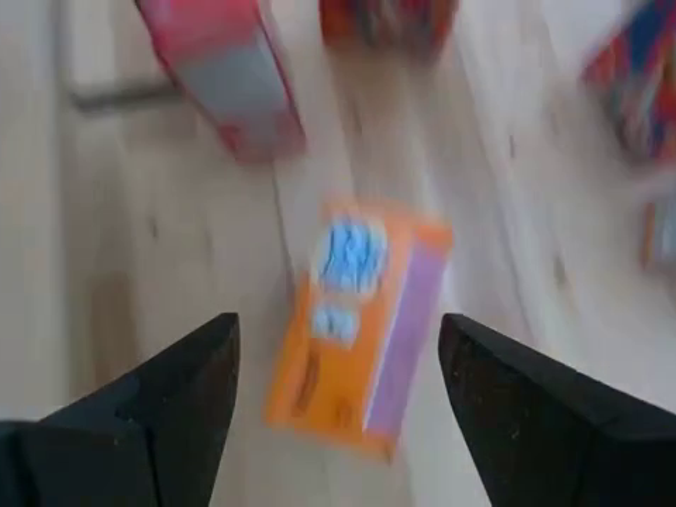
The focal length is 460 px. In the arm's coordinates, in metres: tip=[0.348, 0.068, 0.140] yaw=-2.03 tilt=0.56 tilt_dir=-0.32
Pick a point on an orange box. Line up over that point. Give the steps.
Orange box: at (358, 327)
Spot straight below the gripper: (343, 334)
Error right in the image ≈ 0.004 m
Error up in the image ≈ 0.002 m
Image right, in the arm's axes = (cos(yaw), sin(yaw)) = (cos(-2.03), sin(-2.03)) = (-0.443, -0.896)
Image up, in the arm's axes = (-sin(yaw), cos(yaw)) = (0.896, -0.443)
Move = error right × image right + error up × image up = 0.004 × (-0.443, -0.896) + 0.002 × (0.896, -0.443) = (0.000, -0.004) m
Goal = tip + move = (0.348, 0.068) + (0.000, -0.004) = (0.348, 0.064) m
Length of the move = √(0.000² + (-0.004)²) = 0.004 m
Lined up to begin with (within 0.02 m)? 0.004 < 0.02, so yes
